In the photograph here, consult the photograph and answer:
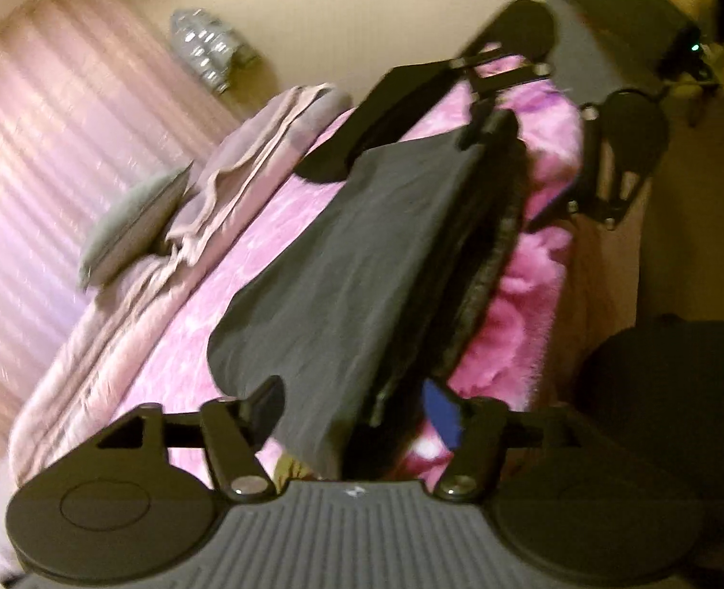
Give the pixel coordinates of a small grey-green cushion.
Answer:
[132,225]

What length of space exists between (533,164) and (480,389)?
0.702 feet

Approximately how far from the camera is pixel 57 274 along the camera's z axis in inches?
52.11

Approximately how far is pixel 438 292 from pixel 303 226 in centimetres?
40.1

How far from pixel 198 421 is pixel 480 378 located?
15.3cm

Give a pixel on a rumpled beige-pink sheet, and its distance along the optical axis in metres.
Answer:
[247,148], 0.902 metres

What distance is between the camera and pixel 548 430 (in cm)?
7.8

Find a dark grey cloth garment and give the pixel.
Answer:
[362,259]

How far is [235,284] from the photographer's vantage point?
597 mm

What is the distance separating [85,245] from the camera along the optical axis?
687 millimetres

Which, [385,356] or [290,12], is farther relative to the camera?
[290,12]

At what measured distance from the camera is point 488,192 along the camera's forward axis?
0.244m

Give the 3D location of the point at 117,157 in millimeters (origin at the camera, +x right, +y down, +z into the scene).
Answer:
(-1332, -756, 1512)

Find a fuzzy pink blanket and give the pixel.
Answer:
(209,316)

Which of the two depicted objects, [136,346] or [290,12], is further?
[290,12]

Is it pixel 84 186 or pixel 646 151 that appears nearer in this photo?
pixel 646 151

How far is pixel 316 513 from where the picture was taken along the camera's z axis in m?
0.053

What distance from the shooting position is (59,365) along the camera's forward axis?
58.6 centimetres

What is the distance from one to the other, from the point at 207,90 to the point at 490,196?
7.393 feet

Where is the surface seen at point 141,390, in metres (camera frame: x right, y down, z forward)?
(-0.426, 0.185, 0.578)

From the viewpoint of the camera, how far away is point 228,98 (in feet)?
6.300
